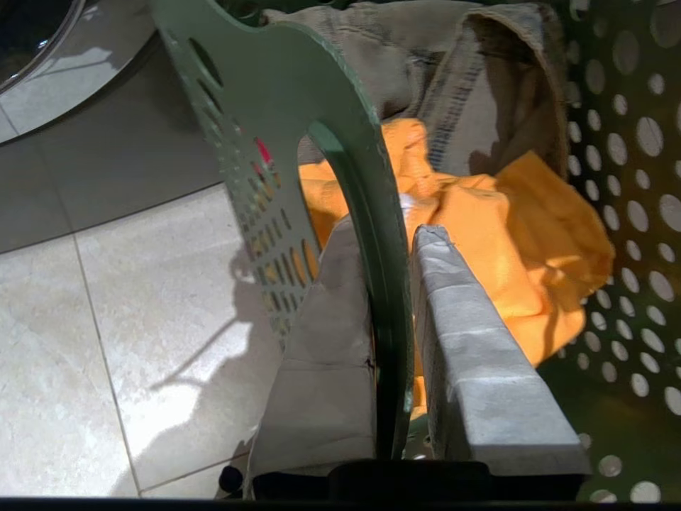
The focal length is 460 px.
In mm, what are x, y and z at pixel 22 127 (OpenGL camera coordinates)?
(-286, 115, -417)

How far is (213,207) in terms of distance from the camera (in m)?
0.77

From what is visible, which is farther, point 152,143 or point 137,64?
point 152,143

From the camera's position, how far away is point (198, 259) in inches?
29.69

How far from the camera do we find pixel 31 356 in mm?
711

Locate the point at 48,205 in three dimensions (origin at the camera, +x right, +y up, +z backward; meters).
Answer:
(-0.374, 0.064, -0.592)

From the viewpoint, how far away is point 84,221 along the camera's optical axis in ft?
2.27

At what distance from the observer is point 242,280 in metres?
0.76

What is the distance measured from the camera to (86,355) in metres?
0.71

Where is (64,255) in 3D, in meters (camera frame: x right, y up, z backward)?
(-0.440, 0.000, -0.738)

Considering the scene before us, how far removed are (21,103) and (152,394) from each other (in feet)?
1.53

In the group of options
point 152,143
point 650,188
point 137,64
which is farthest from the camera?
point 152,143

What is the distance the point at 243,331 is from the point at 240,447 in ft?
0.58

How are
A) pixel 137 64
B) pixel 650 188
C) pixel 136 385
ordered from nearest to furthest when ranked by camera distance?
pixel 650 188 < pixel 137 64 < pixel 136 385

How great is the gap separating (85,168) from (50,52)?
0.20 meters

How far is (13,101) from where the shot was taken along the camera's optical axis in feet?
1.28

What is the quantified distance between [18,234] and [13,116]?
0.30 m

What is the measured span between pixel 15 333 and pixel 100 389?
0.524ft

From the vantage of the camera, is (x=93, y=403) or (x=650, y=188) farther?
(x=93, y=403)

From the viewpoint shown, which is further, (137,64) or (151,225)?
(151,225)

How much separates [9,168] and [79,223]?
227 millimetres

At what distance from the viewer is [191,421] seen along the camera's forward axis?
2.314 ft

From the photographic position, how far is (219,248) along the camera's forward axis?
29.96 inches
